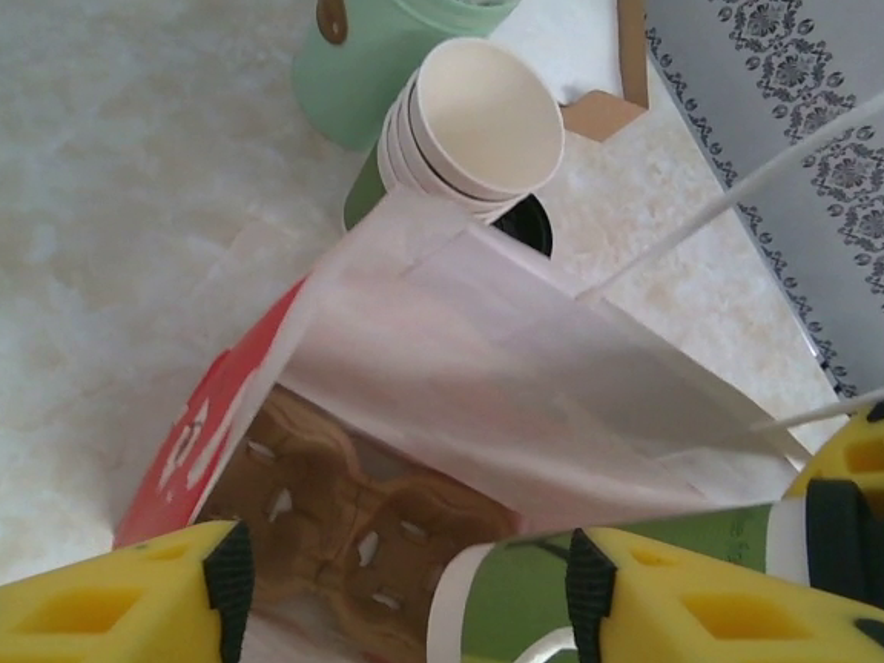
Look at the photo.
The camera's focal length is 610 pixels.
If this photo were rotated 90 degrees counterclockwise, would the cup seen at (382, 17) end up below or above the black lid seen at (857, 551)?
Answer: below
If a cursor that belongs on the cup seen at (382, 17) sat on the black lid seen at (857, 551) instead, which way would it be off, left or right?
Answer: right
